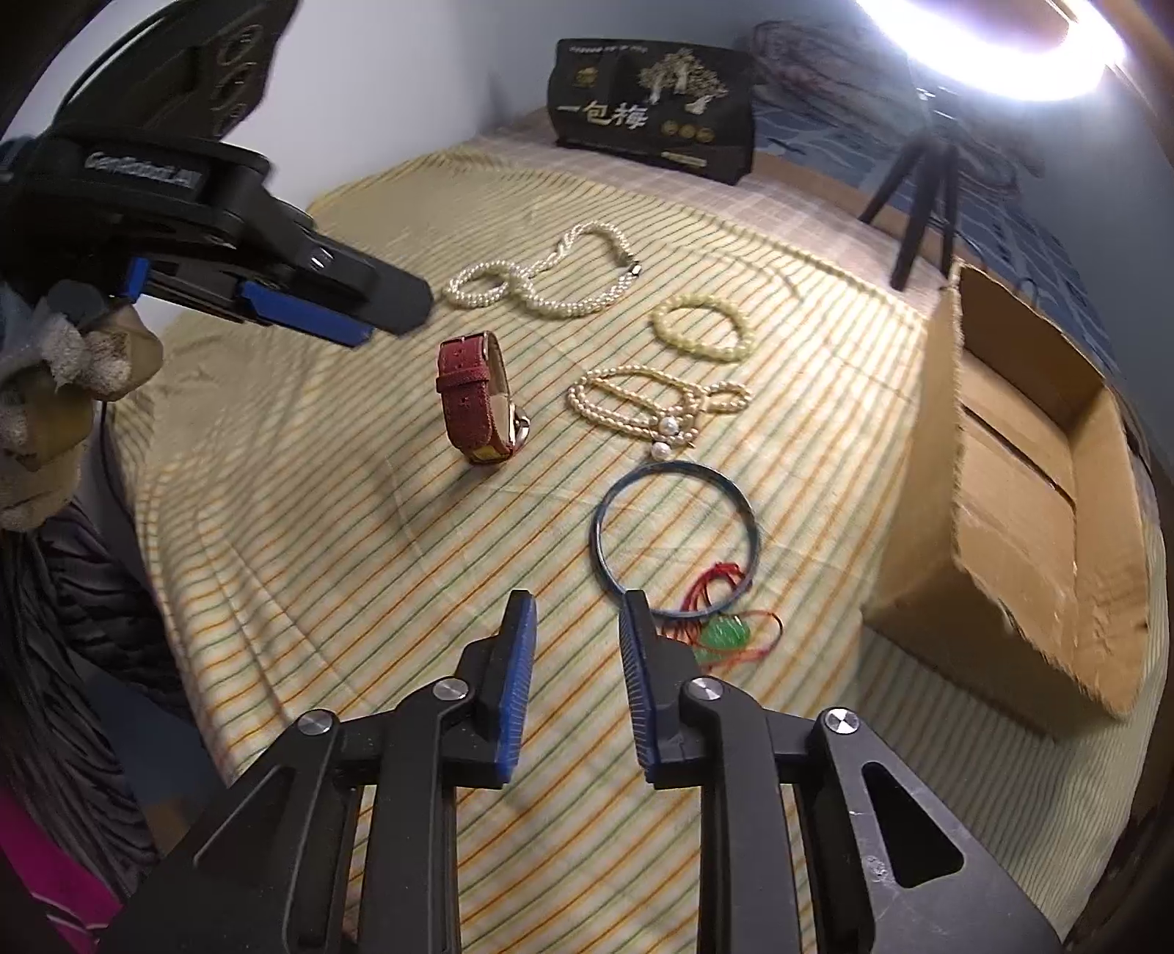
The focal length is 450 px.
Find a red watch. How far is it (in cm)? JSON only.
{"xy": [486, 428], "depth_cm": 16.9}
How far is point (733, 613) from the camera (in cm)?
16.3
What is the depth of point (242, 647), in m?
0.160
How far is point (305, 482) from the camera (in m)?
0.206
